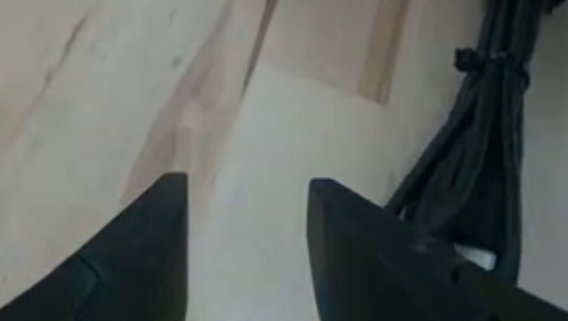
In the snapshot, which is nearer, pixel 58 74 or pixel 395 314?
pixel 395 314

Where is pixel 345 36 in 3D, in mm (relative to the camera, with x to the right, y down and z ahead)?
(20, -41, 215)

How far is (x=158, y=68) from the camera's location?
19.3 centimetres

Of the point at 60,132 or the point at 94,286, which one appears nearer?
the point at 94,286

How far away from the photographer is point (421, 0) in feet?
0.75

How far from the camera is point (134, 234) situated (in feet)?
0.27

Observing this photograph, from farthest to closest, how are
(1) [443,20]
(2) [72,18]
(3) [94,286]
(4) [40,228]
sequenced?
(1) [443,20]
(2) [72,18]
(4) [40,228]
(3) [94,286]

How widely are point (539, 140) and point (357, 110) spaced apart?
6.0cm

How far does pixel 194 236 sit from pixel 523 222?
0.10 m

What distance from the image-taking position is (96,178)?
0.18 metres

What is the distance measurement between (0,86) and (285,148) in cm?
8.6

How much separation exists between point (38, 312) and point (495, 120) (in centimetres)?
16.2

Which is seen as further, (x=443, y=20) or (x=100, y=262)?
(x=443, y=20)

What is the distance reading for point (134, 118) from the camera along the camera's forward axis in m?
0.18

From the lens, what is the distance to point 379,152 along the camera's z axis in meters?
0.20

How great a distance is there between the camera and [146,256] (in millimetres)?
75

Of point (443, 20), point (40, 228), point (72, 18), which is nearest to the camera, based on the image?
point (40, 228)

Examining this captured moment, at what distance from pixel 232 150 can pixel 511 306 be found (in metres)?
0.13

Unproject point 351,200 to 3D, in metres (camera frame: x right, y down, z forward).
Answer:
(0.009, 0.006, 0.098)

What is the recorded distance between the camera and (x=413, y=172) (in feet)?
0.64

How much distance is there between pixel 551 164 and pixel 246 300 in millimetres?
107

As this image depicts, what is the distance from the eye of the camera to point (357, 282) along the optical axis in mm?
86

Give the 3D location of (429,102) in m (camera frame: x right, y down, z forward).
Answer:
(0.045, -0.019, 0.213)
